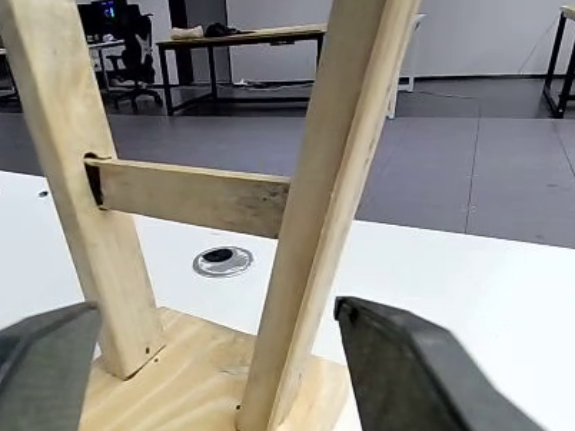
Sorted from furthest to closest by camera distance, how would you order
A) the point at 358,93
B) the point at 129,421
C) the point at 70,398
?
1. the point at 129,421
2. the point at 358,93
3. the point at 70,398

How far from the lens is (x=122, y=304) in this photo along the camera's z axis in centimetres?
22.9

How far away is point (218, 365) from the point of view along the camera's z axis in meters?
0.254

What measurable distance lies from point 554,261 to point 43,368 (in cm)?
39.1

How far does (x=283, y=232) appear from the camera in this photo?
164 millimetres

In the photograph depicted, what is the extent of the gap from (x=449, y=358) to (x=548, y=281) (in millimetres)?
325

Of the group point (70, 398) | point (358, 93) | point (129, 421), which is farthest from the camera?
point (129, 421)

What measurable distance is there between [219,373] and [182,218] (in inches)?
4.35

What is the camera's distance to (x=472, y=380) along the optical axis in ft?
0.217

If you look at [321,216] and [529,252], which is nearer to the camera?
[321,216]

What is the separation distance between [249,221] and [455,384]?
124 mm

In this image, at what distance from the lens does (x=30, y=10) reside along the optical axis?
6.73 inches

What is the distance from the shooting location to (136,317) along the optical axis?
24.0cm

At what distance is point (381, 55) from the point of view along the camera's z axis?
0.135m

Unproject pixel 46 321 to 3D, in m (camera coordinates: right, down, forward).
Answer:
(-0.044, 0.019, 0.073)

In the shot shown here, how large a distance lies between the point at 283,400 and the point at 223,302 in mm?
148

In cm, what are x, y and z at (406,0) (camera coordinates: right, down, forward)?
(3.2, -5.8, 13.1)

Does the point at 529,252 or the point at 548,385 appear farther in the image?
the point at 529,252

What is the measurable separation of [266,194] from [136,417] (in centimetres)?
14.8

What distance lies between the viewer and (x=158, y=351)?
263 mm

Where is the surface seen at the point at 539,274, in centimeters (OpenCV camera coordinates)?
(19.2, 4.6, 35.6)

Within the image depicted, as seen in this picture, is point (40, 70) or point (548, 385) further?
point (548, 385)

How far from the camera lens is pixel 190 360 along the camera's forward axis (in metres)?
0.260
